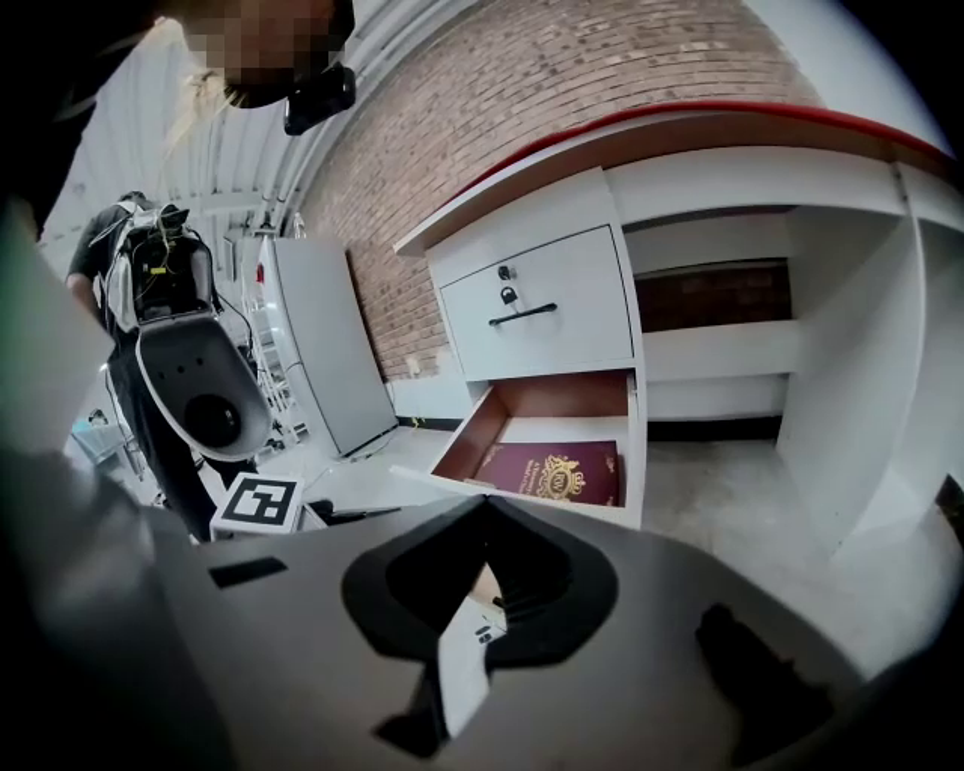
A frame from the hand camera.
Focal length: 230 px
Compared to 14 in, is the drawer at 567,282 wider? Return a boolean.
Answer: False
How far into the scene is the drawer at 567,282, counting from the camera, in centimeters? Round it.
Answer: About 28 cm
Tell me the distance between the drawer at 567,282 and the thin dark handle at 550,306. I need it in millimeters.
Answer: About 40 mm
